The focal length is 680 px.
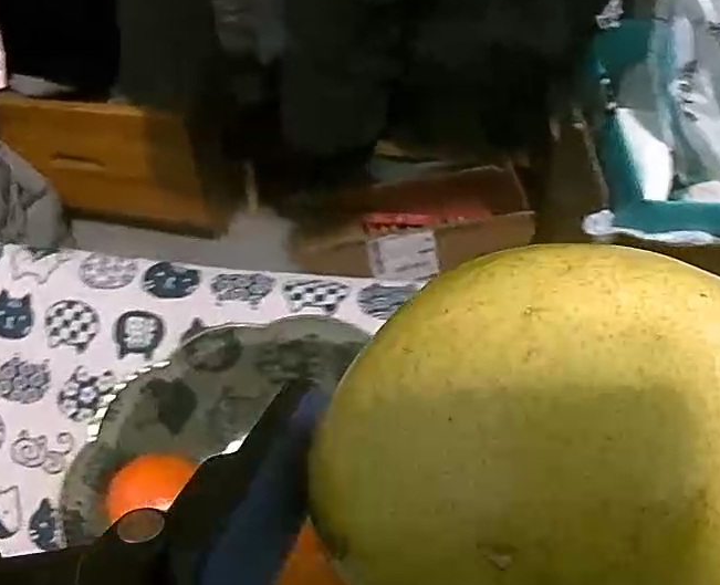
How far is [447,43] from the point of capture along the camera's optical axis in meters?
0.623

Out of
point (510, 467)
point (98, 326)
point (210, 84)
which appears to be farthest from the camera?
point (210, 84)

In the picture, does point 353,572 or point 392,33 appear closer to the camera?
point 353,572

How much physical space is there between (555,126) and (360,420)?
2.228 ft

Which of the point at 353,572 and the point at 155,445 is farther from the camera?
the point at 155,445

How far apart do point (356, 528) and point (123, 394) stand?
0.314 meters

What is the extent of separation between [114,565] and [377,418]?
0.136ft

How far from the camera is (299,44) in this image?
20.99 inches

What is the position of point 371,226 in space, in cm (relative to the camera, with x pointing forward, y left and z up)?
(83.4, -1.3, 8.1)

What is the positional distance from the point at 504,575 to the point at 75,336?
1.329 ft

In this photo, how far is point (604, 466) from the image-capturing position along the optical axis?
76 millimetres

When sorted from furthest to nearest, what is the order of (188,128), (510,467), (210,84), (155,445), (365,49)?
(188,128) > (210,84) > (365,49) > (155,445) > (510,467)

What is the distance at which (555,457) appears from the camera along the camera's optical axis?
3.06 inches

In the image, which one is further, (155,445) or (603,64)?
(603,64)

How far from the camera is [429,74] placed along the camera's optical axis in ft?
2.153

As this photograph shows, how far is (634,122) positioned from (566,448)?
23.70 inches

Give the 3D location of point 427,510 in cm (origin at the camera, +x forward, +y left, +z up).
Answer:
(8.3, -0.7, -2.8)

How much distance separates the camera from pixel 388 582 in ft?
0.286

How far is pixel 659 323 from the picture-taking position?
8.1 centimetres

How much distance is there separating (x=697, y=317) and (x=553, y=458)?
1.07 inches

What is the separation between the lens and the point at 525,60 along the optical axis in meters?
0.609

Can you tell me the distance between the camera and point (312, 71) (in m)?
0.545

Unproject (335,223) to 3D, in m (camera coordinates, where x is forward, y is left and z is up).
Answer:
(0.851, 0.031, 0.084)
